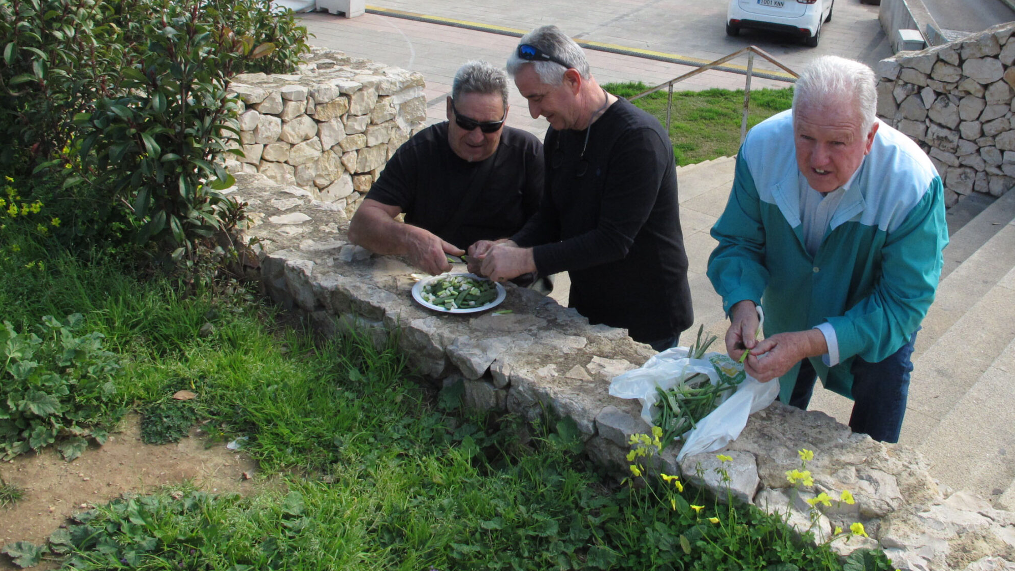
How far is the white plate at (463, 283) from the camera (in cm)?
352.7
